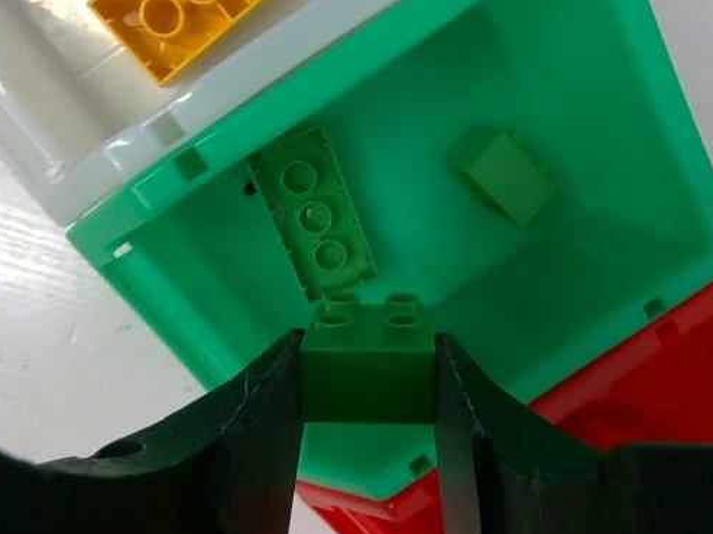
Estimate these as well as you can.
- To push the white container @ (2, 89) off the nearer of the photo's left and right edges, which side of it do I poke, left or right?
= right
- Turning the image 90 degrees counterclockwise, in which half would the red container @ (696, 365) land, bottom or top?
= top
